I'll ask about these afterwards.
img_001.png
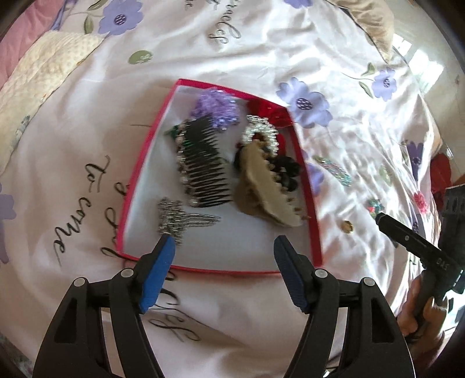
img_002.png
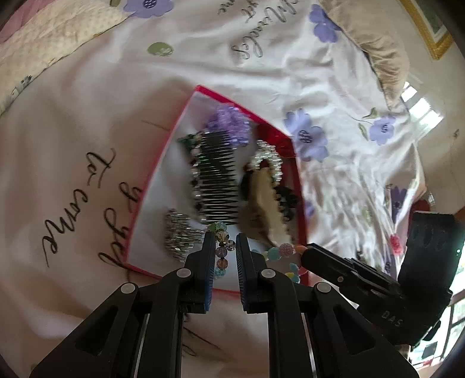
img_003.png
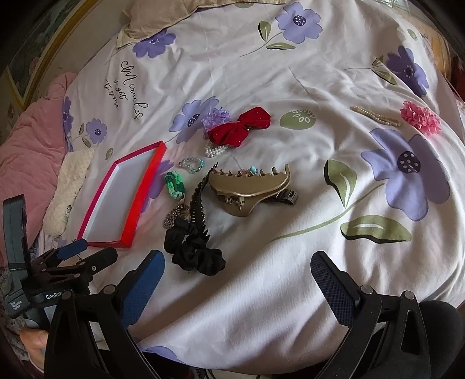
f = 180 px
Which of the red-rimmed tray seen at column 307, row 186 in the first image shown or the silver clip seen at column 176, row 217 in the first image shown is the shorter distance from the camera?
The silver clip.

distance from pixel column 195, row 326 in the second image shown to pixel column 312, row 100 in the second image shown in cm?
56.8 cm.

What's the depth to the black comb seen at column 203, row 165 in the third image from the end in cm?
19.4 cm.

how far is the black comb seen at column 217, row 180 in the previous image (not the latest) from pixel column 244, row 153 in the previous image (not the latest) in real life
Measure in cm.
9.8 cm.

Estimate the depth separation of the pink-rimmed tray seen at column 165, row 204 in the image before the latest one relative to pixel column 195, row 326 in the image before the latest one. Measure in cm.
6.5 cm.

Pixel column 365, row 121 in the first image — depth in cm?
42.0 cm.

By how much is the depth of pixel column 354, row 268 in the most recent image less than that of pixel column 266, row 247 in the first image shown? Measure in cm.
5.2 cm.

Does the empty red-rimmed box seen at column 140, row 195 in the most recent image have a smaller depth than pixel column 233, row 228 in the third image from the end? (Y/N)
N.

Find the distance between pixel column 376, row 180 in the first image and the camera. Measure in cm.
31.2 cm.

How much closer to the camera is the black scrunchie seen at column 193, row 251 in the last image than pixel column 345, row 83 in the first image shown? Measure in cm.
24.7 cm.

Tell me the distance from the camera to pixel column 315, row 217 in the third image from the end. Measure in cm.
20.3 cm.

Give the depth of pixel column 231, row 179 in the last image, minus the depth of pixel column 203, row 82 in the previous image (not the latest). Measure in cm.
-7.5 cm.

